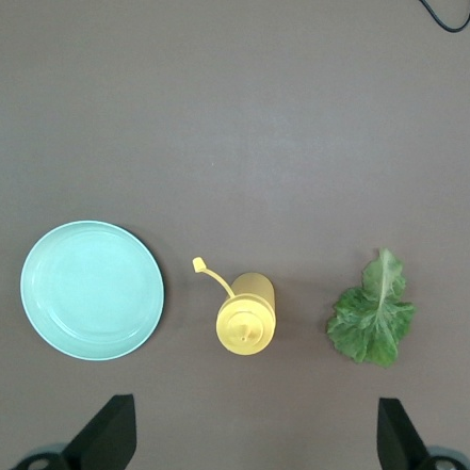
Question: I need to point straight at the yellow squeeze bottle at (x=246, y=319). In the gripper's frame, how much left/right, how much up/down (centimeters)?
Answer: The sideways and vertical offset from the gripper's axis to the yellow squeeze bottle at (x=246, y=319) is 2.9 cm to the left and 3.4 cm down.

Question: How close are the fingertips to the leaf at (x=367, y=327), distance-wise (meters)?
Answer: The leaf at (x=367, y=327) sits 0.432 m from the gripper's fingertips.

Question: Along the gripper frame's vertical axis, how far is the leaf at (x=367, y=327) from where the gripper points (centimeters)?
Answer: The up/down offset of the leaf at (x=367, y=327) from the tool axis, in the gripper's frame, is 8.6 cm down.

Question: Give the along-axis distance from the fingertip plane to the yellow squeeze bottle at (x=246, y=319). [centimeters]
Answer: Measured along the approach axis, the fingertips are short of the yellow squeeze bottle at (x=246, y=319) by 25.9 cm.

